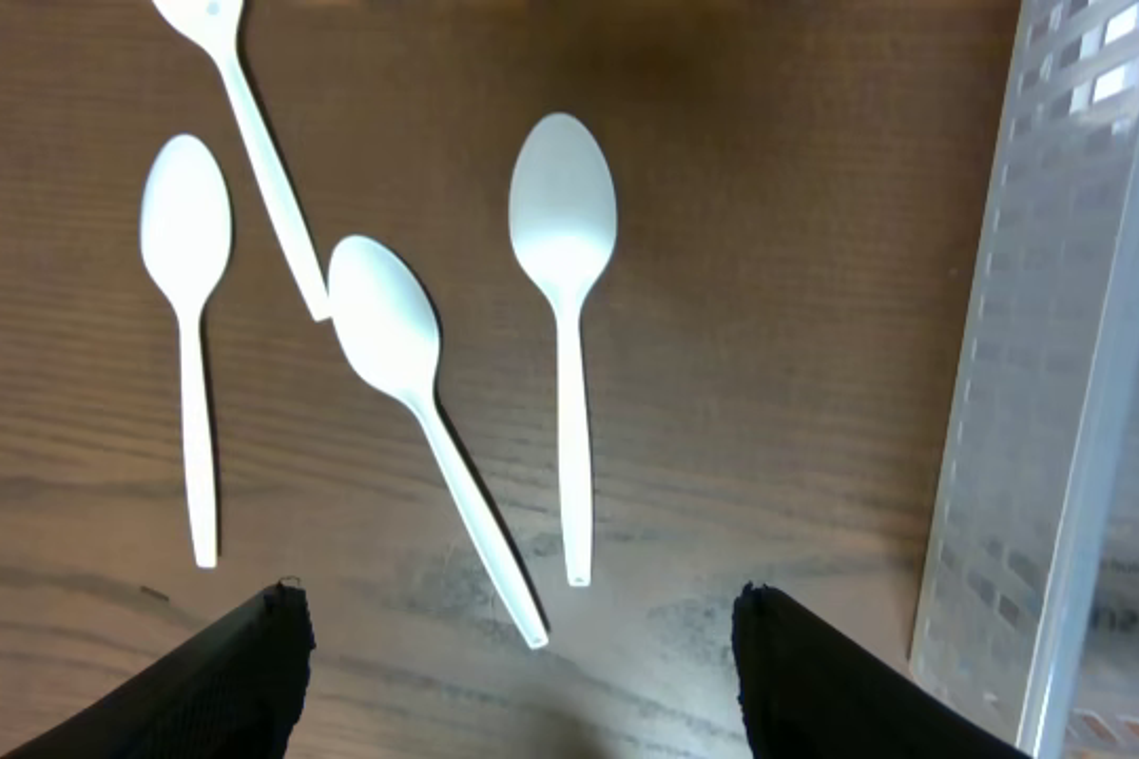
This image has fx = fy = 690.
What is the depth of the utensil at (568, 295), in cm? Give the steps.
True size: about 17.0 cm
Edges: (555, 114), (589, 583)
Size in pixels = sqrt((589 - 555)^2 + (583 - 114)^2) = 470 px
Depth = focal length * true size / size in pixels = 690 * 17.0 / 470 = 25.0 cm
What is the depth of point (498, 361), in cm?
25.1
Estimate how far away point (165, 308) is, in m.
0.27
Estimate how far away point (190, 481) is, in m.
0.28
